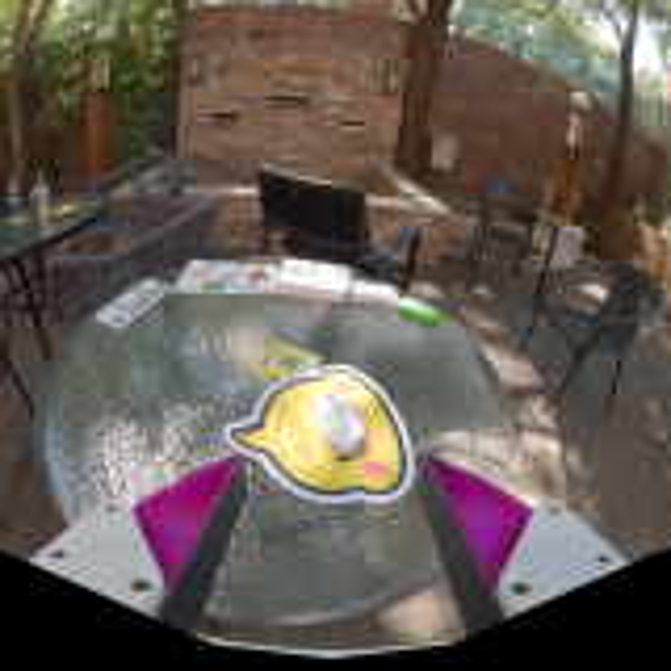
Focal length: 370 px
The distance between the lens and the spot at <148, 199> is 2.12m.
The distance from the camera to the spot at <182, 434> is 0.44m.
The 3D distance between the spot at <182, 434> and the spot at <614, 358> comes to 2.80m.
